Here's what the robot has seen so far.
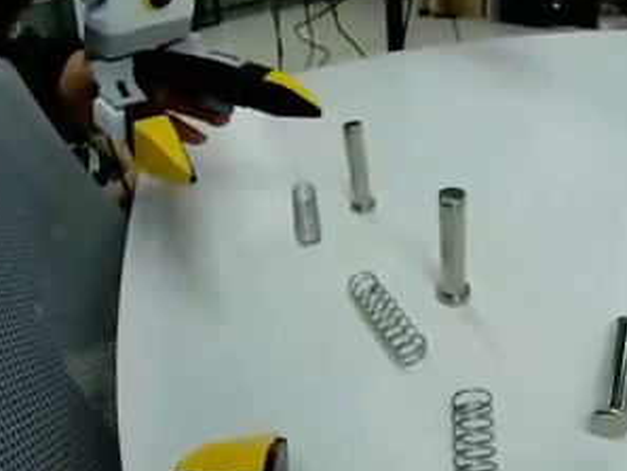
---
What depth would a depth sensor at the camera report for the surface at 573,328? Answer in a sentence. Relative to the camera, the surface at 573,328 sits at a depth of 172 mm.
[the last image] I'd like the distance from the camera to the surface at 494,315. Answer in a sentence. The distance between the lens and the surface at 494,315 is 191 mm.
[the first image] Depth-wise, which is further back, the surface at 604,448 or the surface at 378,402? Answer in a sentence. Of the surface at 604,448 and the surface at 378,402, the camera is farther from the surface at 378,402.
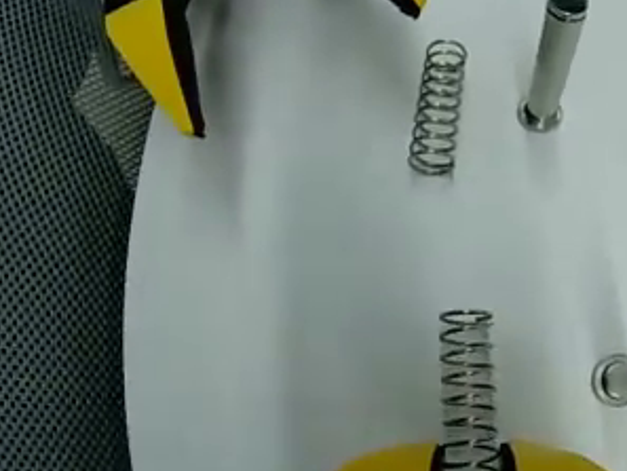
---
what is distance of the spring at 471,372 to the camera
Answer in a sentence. The scene depth at the spring at 471,372 is 125 mm.
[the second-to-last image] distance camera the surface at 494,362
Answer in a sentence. The surface at 494,362 lies at roughly 170 mm from the camera.
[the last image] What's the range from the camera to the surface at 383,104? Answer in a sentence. From the lens, the surface at 383,104 is about 167 mm away.
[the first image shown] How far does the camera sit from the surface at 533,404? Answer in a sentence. The distance from the camera to the surface at 533,404 is 148 mm.
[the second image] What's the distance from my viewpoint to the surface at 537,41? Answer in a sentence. The surface at 537,41 has a depth from the camera of 157 mm.
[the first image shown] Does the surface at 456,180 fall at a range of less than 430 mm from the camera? yes
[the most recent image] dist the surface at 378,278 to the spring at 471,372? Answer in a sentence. The surface at 378,278 and the spring at 471,372 are 43 mm apart.
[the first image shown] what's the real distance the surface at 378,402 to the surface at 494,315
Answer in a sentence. The distance of the surface at 378,402 from the surface at 494,315 is about 69 mm.
